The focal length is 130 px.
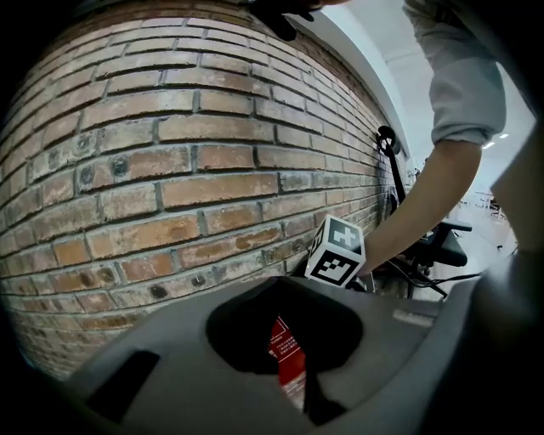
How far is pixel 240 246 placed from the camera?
267 mm

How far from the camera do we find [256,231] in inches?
11.12

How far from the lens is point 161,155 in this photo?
0.162 metres

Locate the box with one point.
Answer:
(289, 357)

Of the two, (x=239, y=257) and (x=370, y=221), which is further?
(x=370, y=221)

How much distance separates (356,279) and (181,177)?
357mm

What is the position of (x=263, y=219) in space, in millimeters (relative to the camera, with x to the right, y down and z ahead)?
(-23, 9, 289)

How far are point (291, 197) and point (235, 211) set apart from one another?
14.5 centimetres

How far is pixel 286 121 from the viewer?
0.917 ft

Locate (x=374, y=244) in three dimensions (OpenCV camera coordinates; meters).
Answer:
(0.158, 0.046, 0.170)

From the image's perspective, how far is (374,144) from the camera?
2.093 ft

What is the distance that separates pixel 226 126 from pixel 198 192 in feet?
0.456

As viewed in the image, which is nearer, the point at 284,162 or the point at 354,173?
the point at 284,162

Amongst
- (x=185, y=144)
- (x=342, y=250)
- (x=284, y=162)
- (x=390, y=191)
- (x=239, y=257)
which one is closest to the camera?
(x=342, y=250)

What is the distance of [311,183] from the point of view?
35.6 cm

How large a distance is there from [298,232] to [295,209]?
0.069 metres

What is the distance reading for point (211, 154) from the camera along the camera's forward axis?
0.678 ft

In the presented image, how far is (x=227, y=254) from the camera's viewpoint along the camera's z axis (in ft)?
0.832
